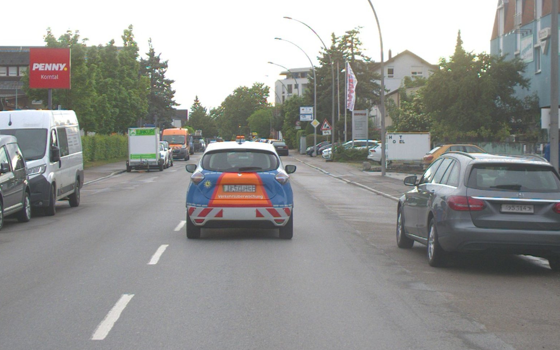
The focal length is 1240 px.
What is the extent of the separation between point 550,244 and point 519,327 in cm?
425

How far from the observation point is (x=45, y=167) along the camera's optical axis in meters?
27.4

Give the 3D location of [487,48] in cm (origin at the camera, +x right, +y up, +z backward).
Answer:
(1127, 682, -6739)

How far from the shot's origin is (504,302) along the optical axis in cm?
1231

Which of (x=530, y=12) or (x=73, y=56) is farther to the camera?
(x=530, y=12)

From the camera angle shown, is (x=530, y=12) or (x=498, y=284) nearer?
(x=498, y=284)

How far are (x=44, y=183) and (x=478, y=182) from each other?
14367 millimetres

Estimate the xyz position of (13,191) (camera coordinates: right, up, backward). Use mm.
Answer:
(-4995, -312, -23090)

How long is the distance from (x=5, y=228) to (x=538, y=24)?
52319 millimetres

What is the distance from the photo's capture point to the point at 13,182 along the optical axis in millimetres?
23328

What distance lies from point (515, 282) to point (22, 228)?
1158 cm

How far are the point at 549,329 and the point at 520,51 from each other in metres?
57.7

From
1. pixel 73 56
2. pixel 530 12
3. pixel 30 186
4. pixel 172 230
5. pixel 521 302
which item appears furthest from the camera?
pixel 530 12

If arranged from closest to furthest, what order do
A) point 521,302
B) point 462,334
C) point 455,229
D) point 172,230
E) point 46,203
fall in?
point 462,334
point 521,302
point 455,229
point 172,230
point 46,203

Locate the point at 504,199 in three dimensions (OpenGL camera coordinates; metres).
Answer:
(2.66, -0.29, -14.70)

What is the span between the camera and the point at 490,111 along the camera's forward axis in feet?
216

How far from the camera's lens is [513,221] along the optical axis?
14685 mm

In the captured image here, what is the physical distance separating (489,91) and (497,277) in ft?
177

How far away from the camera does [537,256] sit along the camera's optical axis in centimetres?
1533

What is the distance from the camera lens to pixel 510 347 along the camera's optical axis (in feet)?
31.0

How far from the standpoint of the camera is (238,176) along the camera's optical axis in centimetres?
1875

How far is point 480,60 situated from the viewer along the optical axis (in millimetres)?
66937

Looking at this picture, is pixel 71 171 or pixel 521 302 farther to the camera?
pixel 71 171
